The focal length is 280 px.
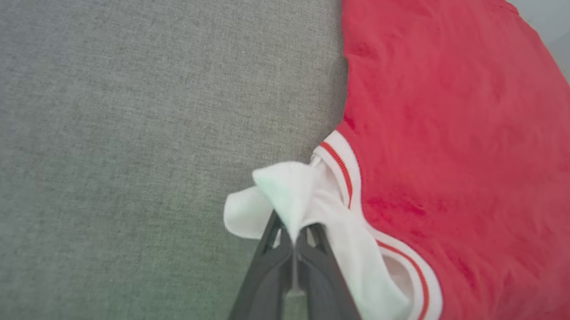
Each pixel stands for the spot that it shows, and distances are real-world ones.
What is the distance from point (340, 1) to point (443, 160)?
0.136 metres

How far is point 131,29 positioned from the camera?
15.4 centimetres

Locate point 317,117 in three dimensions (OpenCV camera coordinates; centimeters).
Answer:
(1.9, -2.5, 16.3)

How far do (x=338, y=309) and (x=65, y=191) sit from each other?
0.123 m

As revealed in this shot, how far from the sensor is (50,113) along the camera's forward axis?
129mm

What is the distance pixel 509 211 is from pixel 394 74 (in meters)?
0.120

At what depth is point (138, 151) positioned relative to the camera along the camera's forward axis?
0.435 ft

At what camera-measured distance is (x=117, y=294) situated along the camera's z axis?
11.5cm

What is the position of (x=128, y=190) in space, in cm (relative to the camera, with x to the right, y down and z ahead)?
(-6.9, 1.4, 12.7)

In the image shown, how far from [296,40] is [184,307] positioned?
159 mm

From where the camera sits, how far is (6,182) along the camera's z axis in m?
0.117

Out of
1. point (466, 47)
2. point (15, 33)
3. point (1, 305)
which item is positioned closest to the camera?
point (1, 305)

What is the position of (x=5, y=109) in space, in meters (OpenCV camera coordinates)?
(-0.126, -0.023, 0.125)

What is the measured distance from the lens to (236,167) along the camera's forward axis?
14.1 cm

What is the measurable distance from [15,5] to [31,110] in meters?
0.067

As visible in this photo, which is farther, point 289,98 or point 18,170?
point 289,98

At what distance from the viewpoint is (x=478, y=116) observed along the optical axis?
200mm

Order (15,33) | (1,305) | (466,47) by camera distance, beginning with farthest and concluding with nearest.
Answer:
(466,47) → (15,33) → (1,305)

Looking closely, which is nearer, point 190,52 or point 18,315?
point 18,315

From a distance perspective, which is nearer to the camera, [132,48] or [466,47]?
[132,48]

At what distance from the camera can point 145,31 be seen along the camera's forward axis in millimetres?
156

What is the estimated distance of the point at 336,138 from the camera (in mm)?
150

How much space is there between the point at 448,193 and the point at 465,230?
0.93 inches
